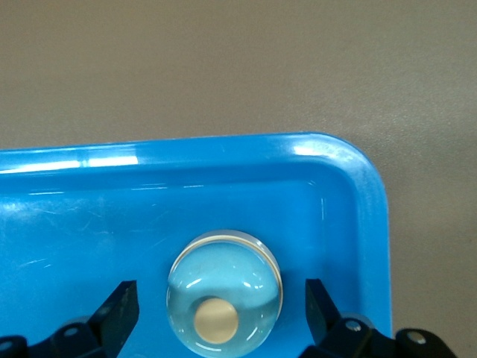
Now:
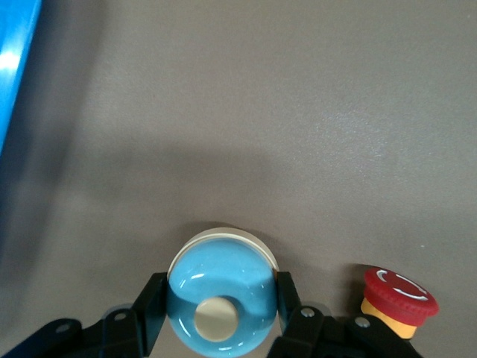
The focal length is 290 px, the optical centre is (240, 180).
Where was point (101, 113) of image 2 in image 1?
[421, 279]
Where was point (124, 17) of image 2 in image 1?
[410, 177]
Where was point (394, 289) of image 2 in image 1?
out of view
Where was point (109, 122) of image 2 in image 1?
[432, 285]
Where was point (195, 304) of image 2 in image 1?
moved
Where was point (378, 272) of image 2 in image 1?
out of view
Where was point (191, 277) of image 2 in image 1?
moved
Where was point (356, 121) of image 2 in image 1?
out of view
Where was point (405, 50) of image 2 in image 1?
out of view
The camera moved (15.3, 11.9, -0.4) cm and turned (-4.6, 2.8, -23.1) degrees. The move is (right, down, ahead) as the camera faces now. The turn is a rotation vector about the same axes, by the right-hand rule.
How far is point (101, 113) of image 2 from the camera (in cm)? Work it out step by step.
Match in image 1: (421, 279)
Lens distortion: small
With the camera's turn undone = (421, 279) rotated by (4.6, -2.8, 23.1) degrees = (352, 308)
Disparity in x = 352 - 101 = 251 px
Pixels from centre = 352 - 240 = 112 px
Depth = (focal length * move right - pixels from centre * move ahead) / disparity = (290 * 15.3 - 112 * (-0.4)) / 251 = (4437 - (-44.8)) / 251 = 4481.8 / 251 = 17.9 cm
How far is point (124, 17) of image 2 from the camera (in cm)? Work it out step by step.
Match in image 1: (410, 177)
Lens distortion: small
With the camera's turn undone = (410, 177) rotated by (4.6, -2.8, 23.1) degrees = (384, 217)
Disparity in x = 384 - 124 = 260 px
Pixels from centre = 384 - 240 = 144 px
Depth = (focal length * move right - pixels from centre * move ahead) / disparity = (290 * 15.3 - 144 * (-0.4)) / 260 = (4437 - (-57.6)) / 260 = 4494.6 / 260 = 17.3 cm
